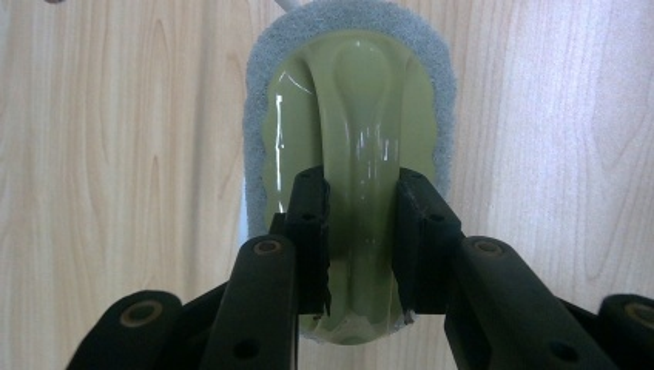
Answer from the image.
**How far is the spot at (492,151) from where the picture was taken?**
Around 18.4 cm.

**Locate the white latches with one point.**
I can't tell, because I don't see any white latches.

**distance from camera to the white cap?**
I can't see the white cap here.

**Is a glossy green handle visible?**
Yes.

